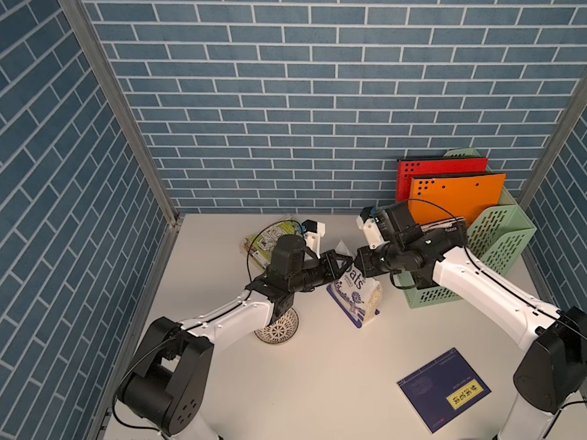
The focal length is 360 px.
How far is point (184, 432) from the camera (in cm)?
53.8
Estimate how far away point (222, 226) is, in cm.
120.4
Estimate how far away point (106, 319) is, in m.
0.903
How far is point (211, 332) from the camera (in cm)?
50.6
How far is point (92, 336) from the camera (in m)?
0.856
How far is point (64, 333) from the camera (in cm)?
76.3
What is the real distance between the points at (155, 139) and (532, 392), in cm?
109.0
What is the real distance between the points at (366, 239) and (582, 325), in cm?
40.6
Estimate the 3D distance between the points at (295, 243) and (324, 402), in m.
0.403
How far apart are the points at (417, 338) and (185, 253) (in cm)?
74.9
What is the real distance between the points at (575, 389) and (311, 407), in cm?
54.5
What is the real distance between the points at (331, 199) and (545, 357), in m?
0.870
